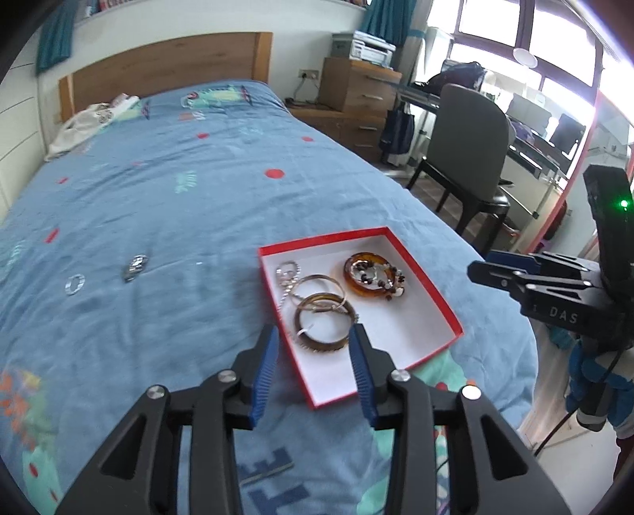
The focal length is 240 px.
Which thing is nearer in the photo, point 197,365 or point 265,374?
point 265,374

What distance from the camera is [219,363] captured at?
0.23m

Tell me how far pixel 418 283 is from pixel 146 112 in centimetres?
140.1

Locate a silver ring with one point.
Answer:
(75, 283)

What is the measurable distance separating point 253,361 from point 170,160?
65.0cm

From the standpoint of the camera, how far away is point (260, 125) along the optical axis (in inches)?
30.94

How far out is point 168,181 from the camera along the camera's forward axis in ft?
1.48

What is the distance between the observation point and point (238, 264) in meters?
0.32

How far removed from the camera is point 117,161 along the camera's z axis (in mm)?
517

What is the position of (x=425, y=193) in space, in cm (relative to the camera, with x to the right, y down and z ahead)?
(85.9, -55.8, 166.9)

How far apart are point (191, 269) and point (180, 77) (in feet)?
5.24

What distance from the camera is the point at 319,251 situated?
352 mm

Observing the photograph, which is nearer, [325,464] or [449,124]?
[325,464]

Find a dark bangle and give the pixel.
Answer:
(323, 326)

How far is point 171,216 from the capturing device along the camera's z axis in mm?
370

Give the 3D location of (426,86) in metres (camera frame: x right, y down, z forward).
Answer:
(0.665, -1.067, 1.031)

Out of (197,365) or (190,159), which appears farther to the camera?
(190,159)

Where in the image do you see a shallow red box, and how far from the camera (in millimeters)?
(435, 293), 295 millimeters

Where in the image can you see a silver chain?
(287, 273)

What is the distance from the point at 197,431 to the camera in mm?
49

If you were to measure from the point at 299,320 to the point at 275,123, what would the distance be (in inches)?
33.17
